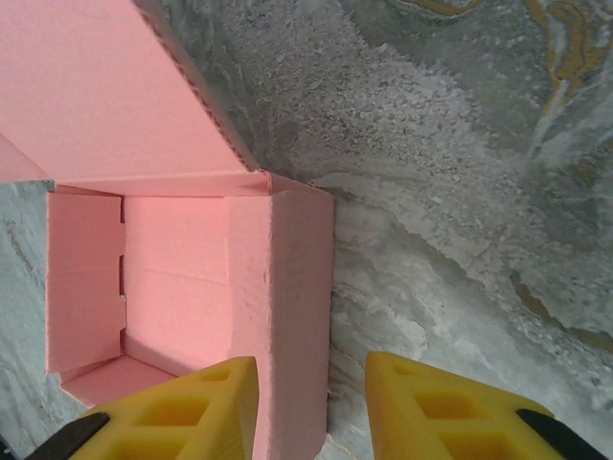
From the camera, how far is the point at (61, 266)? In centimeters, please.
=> 19.6 centimeters
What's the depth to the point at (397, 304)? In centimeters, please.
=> 13.6 centimeters
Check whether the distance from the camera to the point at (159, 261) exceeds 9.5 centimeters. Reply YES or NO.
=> YES
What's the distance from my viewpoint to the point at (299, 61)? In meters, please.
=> 0.154 meters
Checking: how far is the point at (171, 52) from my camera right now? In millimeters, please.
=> 94 millimeters
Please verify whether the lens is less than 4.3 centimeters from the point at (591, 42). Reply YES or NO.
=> NO
